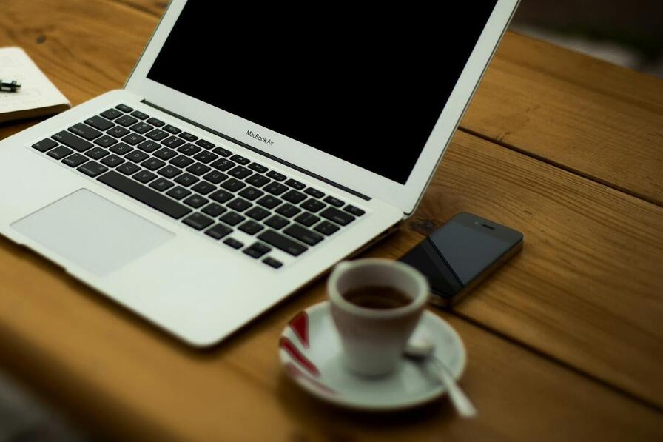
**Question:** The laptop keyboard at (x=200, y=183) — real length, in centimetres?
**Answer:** It measures roughly 24.5 cm.

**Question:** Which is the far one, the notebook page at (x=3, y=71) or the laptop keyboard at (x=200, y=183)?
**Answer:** The notebook page, I'd say.

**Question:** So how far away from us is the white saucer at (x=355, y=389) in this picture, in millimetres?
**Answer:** It's roughly 848 mm from the lens.

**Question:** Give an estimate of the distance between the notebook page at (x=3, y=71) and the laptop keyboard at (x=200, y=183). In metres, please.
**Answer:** Best guess: 0.279 m.

